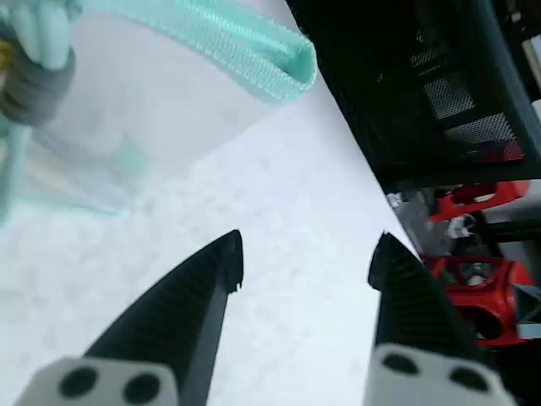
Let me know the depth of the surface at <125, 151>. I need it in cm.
32.5 centimetres.
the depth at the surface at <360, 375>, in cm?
Somewhere near 42.3 centimetres.
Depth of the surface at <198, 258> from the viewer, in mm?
Approximately 122 millimetres.
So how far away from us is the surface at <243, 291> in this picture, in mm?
Roughly 363 millimetres.
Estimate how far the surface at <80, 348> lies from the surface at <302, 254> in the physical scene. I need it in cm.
About 22.7 centimetres.
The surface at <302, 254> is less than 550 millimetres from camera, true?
yes
